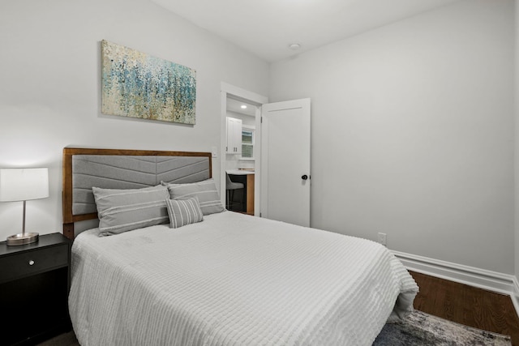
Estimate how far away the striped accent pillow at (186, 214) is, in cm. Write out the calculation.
Edge pixels: (167, 212), (202, 212)
Real size ≈ 29.9 cm
Apparent size = 202 - 167 = 35 px
Focal length ≈ 250 px
Distance from the camera = focal length * real size / apparent size = 250 * 29.9 / 35 = 213.6 cm
